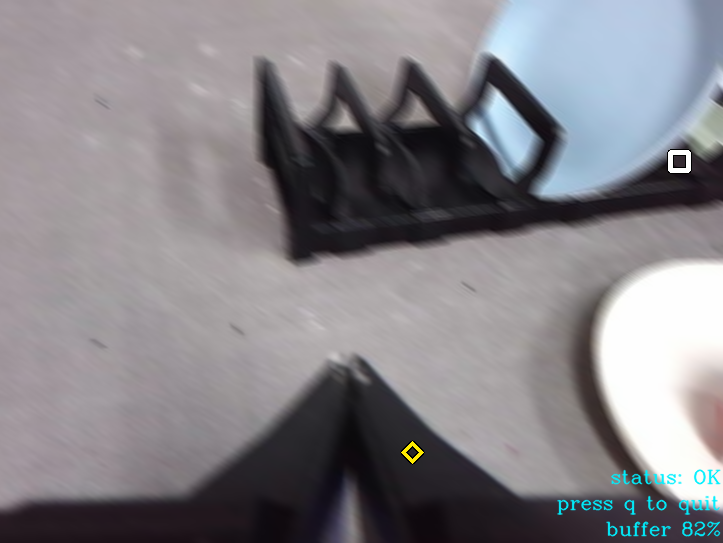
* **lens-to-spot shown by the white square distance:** 48 centimeters.
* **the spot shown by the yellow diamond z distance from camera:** 9 centimeters.
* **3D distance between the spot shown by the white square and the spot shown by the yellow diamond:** 47 centimeters.
